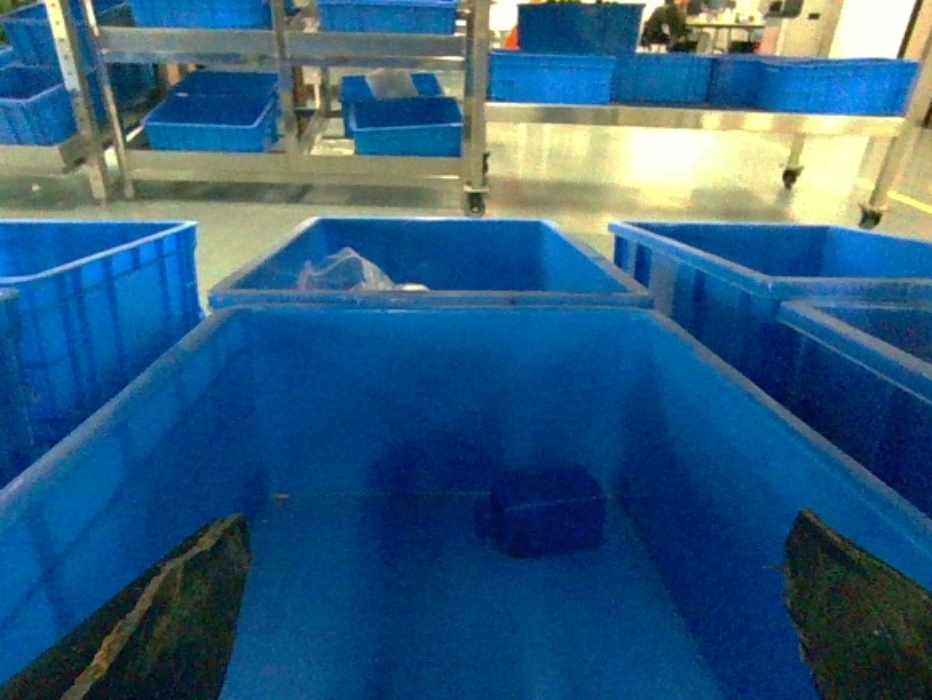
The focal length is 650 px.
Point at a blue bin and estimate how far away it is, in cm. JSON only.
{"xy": [509, 249], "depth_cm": 92.7}
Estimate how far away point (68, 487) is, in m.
0.25
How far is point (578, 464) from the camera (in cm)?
51.7
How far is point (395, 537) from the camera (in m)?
0.47
